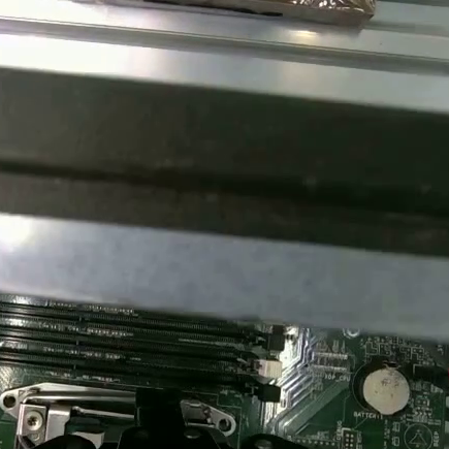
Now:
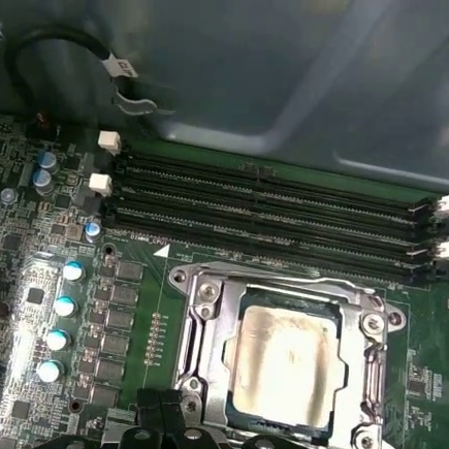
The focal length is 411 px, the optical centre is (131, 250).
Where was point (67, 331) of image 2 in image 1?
out of view
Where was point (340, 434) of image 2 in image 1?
out of view
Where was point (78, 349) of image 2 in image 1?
out of view
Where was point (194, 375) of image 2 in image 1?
out of view
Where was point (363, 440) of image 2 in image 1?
out of view
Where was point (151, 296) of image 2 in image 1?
out of view
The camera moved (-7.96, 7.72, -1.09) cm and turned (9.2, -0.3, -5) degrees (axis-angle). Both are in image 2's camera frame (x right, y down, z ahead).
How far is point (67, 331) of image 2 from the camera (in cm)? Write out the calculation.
In image 1: out of view, so can't triangulate
Depth by eye ≈ 17.1 cm
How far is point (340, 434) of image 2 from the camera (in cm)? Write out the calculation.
In image 1: out of view, so can't triangulate
Depth by eye ≈ 15.8 cm
